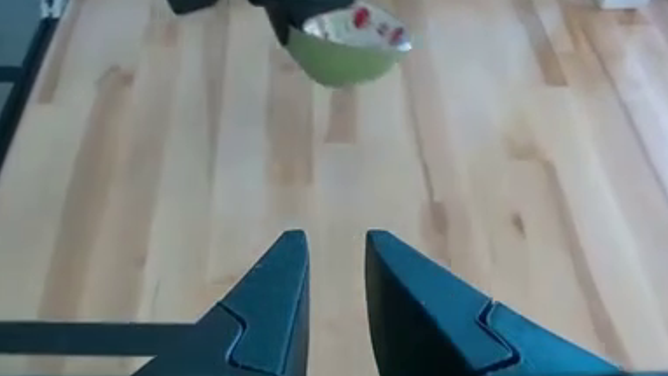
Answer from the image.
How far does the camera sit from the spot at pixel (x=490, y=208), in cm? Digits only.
49.9
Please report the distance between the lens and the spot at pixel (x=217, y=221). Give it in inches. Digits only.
18.4
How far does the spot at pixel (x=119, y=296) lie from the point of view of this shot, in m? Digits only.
0.423
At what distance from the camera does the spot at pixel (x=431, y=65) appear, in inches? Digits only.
23.5
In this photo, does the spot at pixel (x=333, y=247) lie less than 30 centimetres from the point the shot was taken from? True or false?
False.
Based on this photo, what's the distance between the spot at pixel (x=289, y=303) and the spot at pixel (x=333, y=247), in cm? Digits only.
39.0
